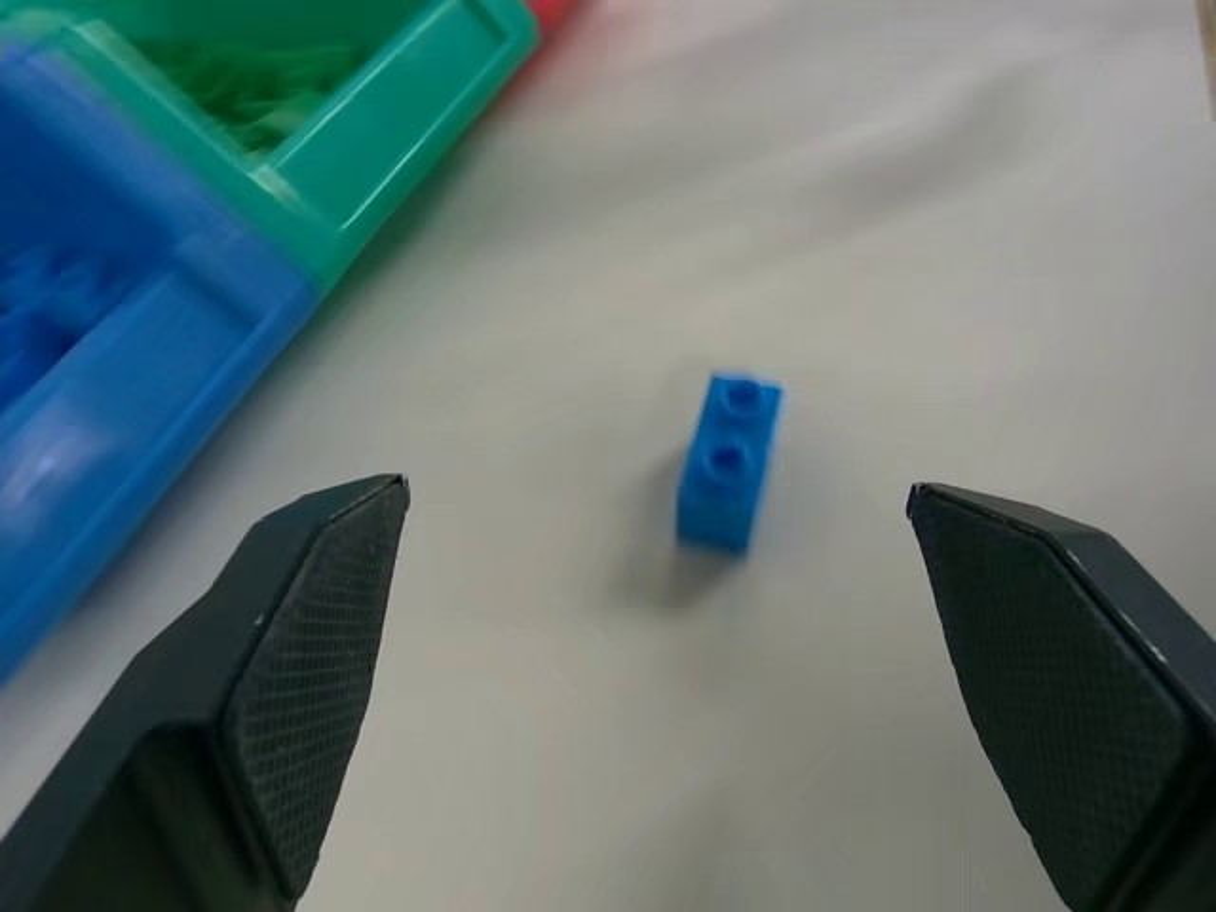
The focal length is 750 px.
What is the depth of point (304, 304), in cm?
18.1
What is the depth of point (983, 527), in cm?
8.5
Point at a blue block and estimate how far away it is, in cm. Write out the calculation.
Location: (724, 475)
Opposite edges: (709, 545), (743, 376)
Apparent span = sqrt((743 - 709)^2 + (545 - 376)^2) = 172 px
Real span ≈ 3.7 cm
Distance = focal length * real span / apparent span = 750 * 3.7 / 172 = 16.1 cm
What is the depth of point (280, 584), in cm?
6.6
